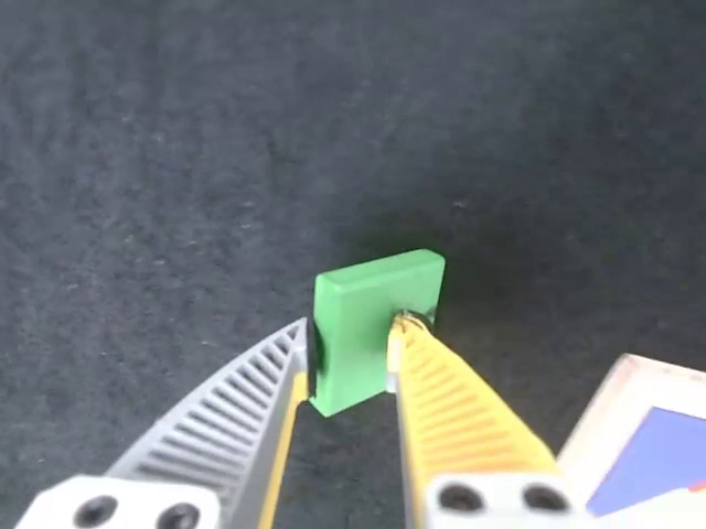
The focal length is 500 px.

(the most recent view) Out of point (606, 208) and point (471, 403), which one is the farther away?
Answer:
Between point (606, 208) and point (471, 403), the one lying at greater depth is point (606, 208).
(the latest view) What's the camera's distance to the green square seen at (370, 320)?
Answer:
The green square seen at (370, 320) appears at a camera distance of 11.5 centimeters.
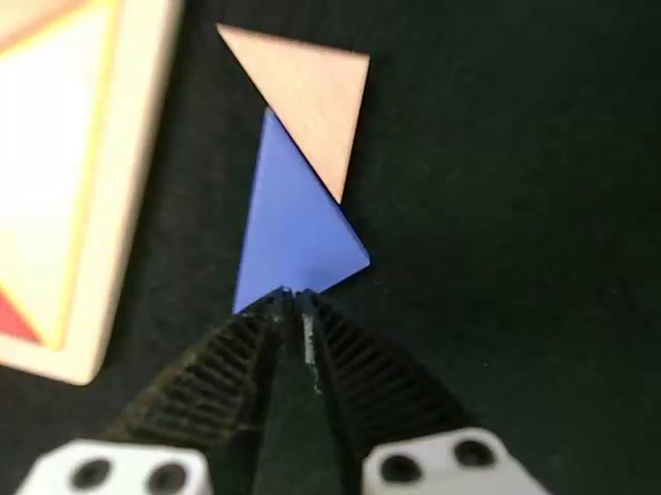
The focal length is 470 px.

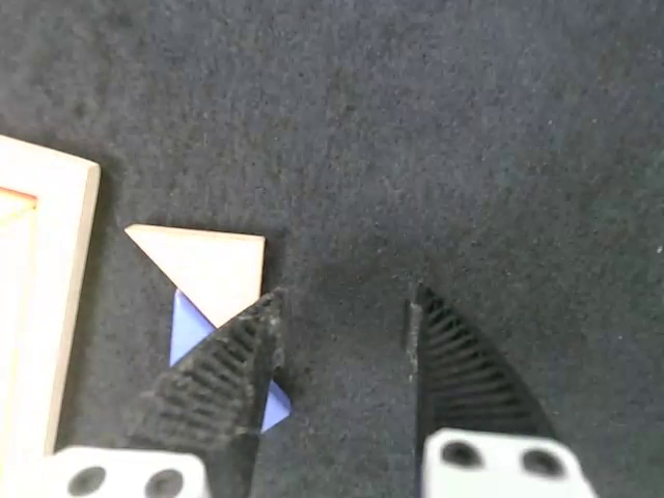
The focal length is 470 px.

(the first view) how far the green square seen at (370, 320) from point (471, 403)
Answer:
The distance separating the green square seen at (370, 320) and point (471, 403) is roughly 3.0 centimeters.
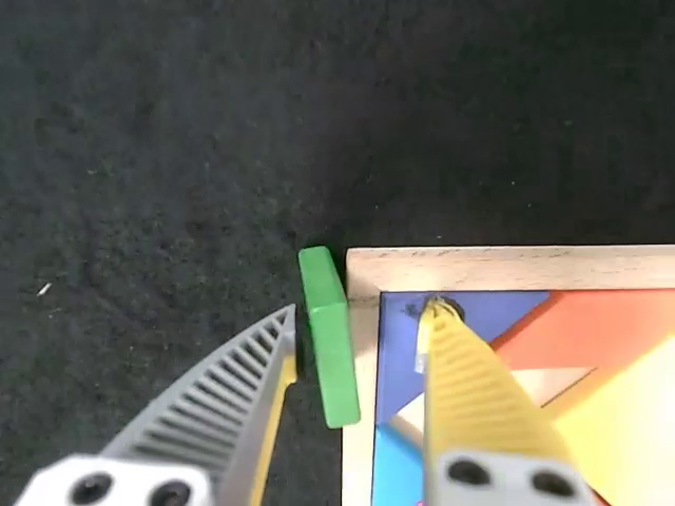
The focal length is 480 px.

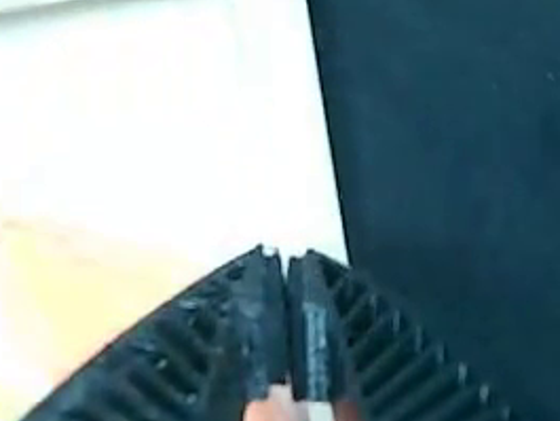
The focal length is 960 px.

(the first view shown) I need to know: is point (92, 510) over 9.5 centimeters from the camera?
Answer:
no
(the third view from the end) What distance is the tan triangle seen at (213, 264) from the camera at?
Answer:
The estimated depth of the tan triangle seen at (213, 264) from the camera is 12.6 centimeters.
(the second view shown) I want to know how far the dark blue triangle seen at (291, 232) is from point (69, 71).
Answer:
Point (69, 71) lies at a distance from the dark blue triangle seen at (291, 232) of about 6.9 centimeters.
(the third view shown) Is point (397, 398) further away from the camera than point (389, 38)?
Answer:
yes
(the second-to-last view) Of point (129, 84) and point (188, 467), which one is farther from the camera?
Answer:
Of point (188, 467) and point (129, 84), the more remote from the camera is point (129, 84).
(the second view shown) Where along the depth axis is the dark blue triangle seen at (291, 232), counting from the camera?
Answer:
The camera is separated from the dark blue triangle seen at (291, 232) by 13.2 centimeters.
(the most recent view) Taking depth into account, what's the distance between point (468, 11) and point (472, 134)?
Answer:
The direct distance between point (468, 11) and point (472, 134) works out to 2.0 centimeters.
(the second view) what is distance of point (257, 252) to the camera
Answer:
Measured from the camera, point (257, 252) is 13.5 centimeters away.
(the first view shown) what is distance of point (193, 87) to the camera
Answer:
Point (193, 87) is at a depth of 10.8 centimeters.
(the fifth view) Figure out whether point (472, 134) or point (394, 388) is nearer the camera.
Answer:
Checking point (394, 388) against point (472, 134), the one with less depth is point (394, 388).
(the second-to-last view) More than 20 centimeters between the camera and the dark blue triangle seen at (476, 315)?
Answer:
no
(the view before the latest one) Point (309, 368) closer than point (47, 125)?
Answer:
no
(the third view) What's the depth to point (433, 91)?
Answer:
The picture puts point (433, 91) at a depth of 12.2 centimeters.
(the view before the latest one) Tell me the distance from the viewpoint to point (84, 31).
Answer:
Relative to the camera, point (84, 31) sits at a depth of 11.8 centimeters.
